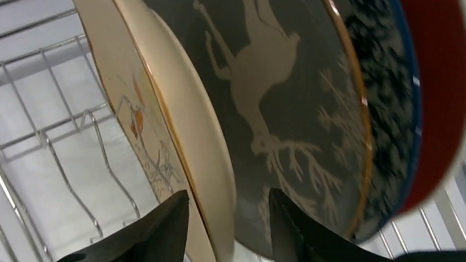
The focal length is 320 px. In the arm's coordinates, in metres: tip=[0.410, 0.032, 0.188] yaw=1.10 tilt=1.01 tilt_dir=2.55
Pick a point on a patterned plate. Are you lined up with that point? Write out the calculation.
Patterned plate: at (263, 34)
Where the gripper would land if lowered vertically: (228, 196)
Gap right in the image ≈ 0.015 m
Gap up in the image ≈ 0.076 m
Image right, in the arm's axes = (cos(yaw), sin(yaw)) = (cos(1.10), sin(1.10)) = (0.454, 0.891)
Image up, in the arm's axes = (-sin(yaw), cos(yaw)) = (-0.891, 0.454)
Move = gap right * image right + gap up * image up = 0.015 * (0.454, 0.891) + 0.076 * (-0.891, 0.454) = (-0.061, 0.048) m
Target = tip + move = (0.410, 0.032) + (-0.061, 0.048) = (0.349, 0.080) m
Distance to move = sqrt((-0.061)^2 + 0.048^2) = 0.078 m
Lined up (within 0.02 m)? 0.078 >= 0.02, so no
